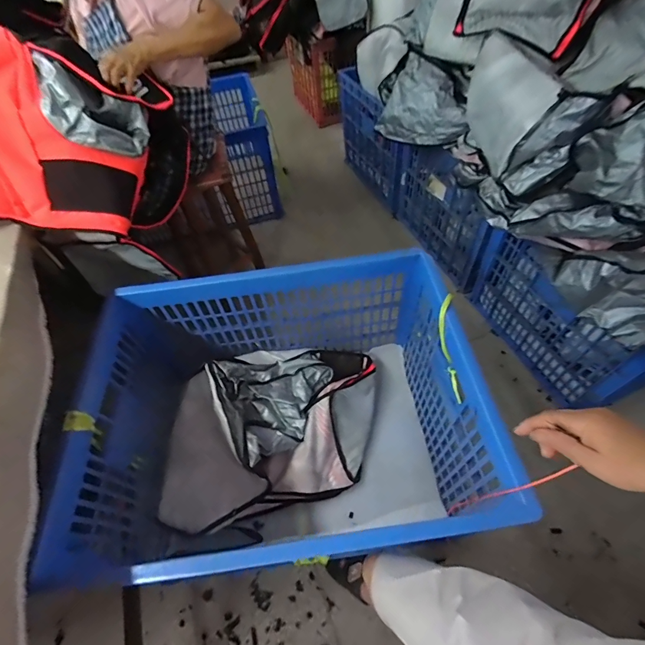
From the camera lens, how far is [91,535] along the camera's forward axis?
689 millimetres

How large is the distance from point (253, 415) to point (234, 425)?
0.291 ft

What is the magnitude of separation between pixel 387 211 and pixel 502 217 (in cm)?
98.4

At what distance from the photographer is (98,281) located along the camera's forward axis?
1004 mm

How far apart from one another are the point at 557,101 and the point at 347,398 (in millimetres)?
883

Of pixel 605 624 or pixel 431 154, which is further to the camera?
pixel 431 154

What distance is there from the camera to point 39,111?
773 mm

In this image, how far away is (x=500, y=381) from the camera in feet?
4.171

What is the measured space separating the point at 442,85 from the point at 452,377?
37.19 inches

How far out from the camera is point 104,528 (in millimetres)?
728

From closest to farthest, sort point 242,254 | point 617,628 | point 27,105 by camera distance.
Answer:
point 27,105, point 617,628, point 242,254

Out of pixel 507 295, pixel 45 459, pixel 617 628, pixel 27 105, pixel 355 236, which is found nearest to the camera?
pixel 45 459

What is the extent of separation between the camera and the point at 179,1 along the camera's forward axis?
2.710 ft

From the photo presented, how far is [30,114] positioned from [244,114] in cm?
122.0

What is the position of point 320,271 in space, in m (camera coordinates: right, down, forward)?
(-0.005, -0.129, 0.901)

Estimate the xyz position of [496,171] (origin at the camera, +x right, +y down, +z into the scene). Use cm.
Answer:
(49.5, -42.9, 101.3)

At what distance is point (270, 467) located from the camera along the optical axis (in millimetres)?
947

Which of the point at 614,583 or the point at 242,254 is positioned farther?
the point at 242,254

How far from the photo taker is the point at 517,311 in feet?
4.113

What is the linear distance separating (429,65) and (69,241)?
3.959 ft

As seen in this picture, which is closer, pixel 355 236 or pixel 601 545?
pixel 601 545

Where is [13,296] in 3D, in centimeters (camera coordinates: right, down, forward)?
(-57.1, -4.9, 65.8)

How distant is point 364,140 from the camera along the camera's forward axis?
171.5cm
